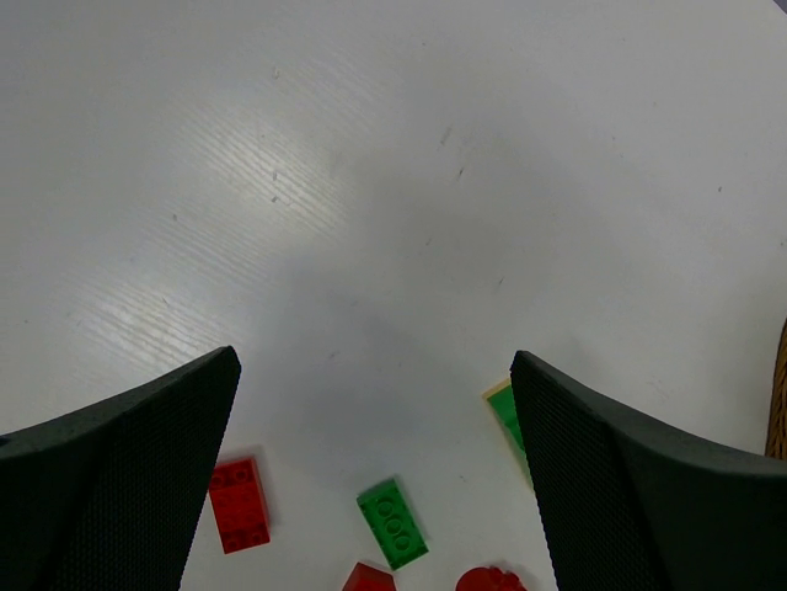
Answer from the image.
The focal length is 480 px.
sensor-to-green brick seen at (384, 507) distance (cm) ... 35.5
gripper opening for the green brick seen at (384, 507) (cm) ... 3.1
